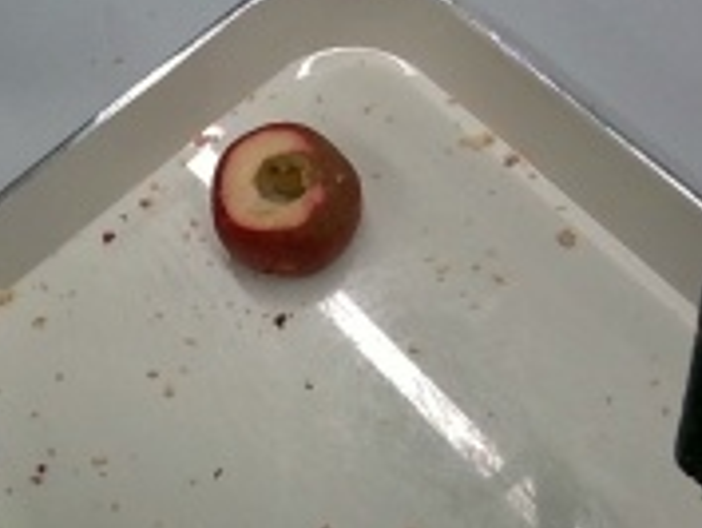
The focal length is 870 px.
Prompt: Compute the depth of the spot at (73, 29) in camera coordinates. (in m)
Response: around 0.203 metres

Prompt: What's the camera's distance to the spot at (37, 65)? (in m)
Response: around 0.200 metres

Prompt: Do you think the spot at (466, 518) or the spot at (93, 53) is closer to the camera?
Response: the spot at (466, 518)

Prompt: Depth estimate for the spot at (53, 240), please. (in m)
Response: around 0.177 metres

Prompt: Tell me the distance from the viewpoint to the spot at (438, 434). (in m)
Response: around 0.160 metres

